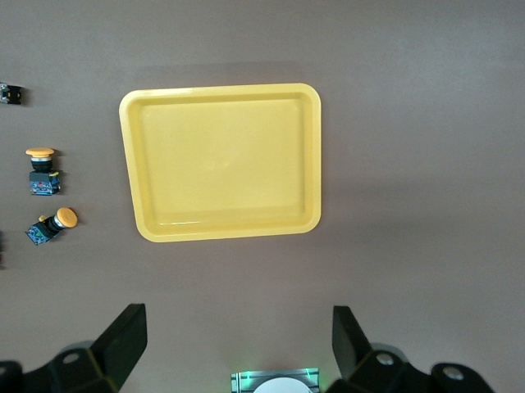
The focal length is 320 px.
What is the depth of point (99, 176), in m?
0.563
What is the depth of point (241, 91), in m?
0.525
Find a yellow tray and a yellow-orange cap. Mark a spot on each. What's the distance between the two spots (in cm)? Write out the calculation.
Yellow tray: pixel (223, 159), depth ≈ 56.8 cm
Yellow-orange cap: pixel (66, 216), depth ≈ 55.5 cm
Gap in the image plane ≈ 29.4 cm
Depth gap = 56.8 − 55.5 = 1.3 cm
Straight-line distance = √(gap in the image plane² + depth gap²) = √(29.4² + 1.3²) = 29.4 cm
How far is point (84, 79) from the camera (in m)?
0.521
